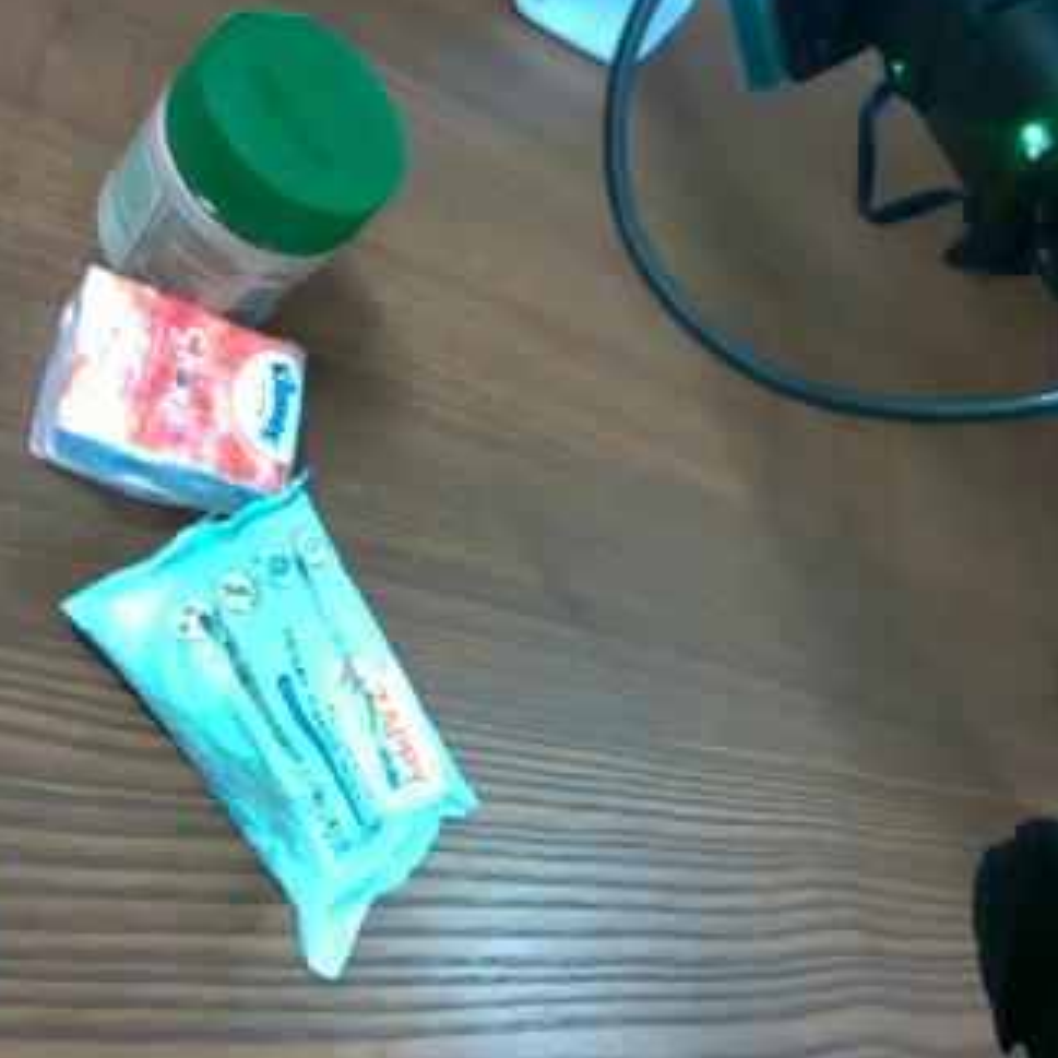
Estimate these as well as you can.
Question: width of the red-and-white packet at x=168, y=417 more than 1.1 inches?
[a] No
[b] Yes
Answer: b

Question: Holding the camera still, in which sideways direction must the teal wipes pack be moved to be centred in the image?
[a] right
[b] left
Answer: a

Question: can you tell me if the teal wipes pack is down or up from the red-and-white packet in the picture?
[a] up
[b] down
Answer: b

